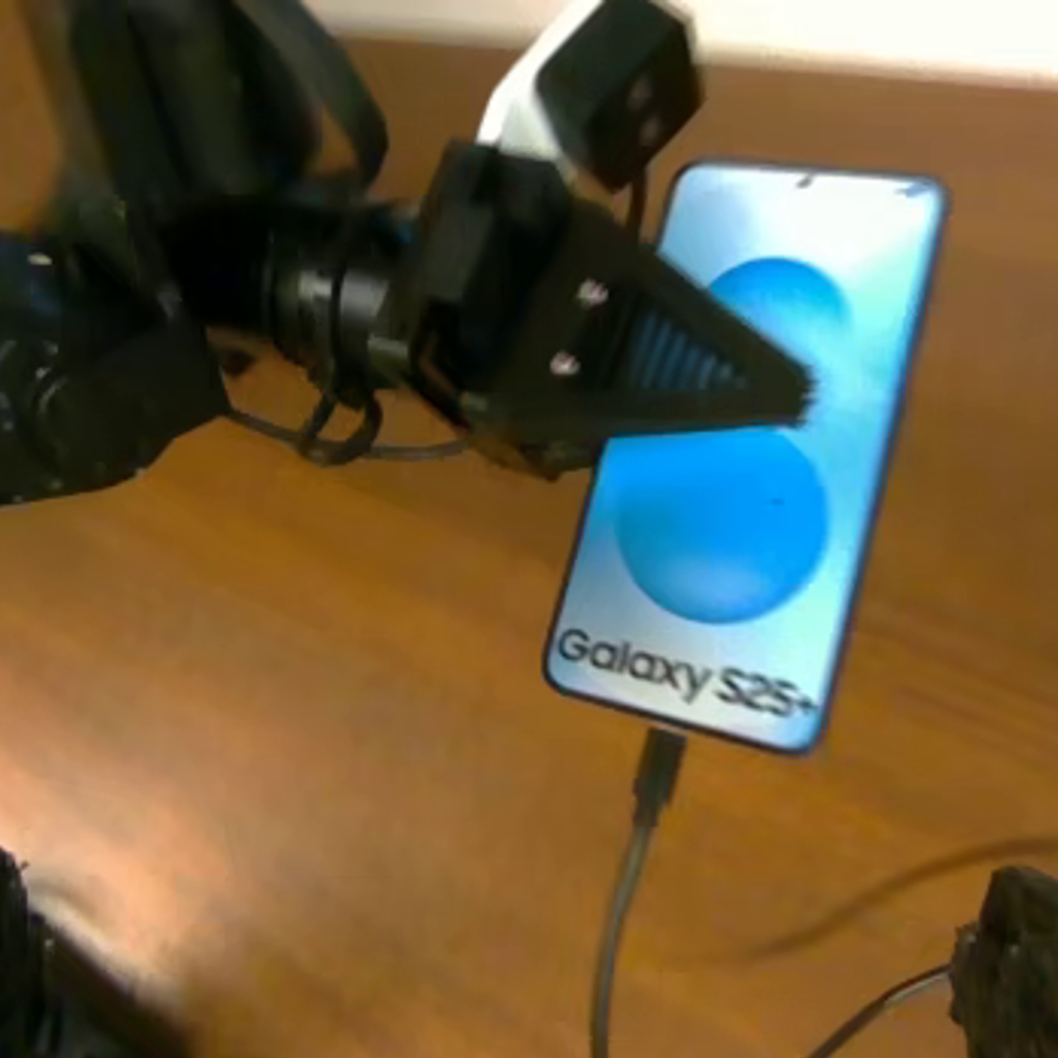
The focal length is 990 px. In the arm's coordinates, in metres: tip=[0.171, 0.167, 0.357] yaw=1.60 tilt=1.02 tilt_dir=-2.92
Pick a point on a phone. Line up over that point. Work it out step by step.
Phone: at (761, 503)
Spot straight below the gripper: below the image
Gap right in the image ≈ 0.028 m
Gap up in the image ≈ 0.126 m
Image right, in the arm's axes = (cos(yaw), sin(yaw)) = (cos(1.60), sin(1.60)) = (-0.029, 1.000)
Image up, in the arm's axes = (-sin(yaw), cos(yaw)) = (-1.000, -0.029)
Move = gap right × image right + gap up × image up = 0.028 × (-0.029, 1.000) + 0.126 × (-1.000, -0.029) = (-0.127, 0.024) m
Goal = tip + move = (0.171, 0.167) + (-0.127, 0.024) = (0.044, 0.191) m
Distance to move = √((-0.127)² + 0.024²) = 0.129 m
Lined up before the move (within 0.02 m)? 0.129 ≥ 0.02, so no
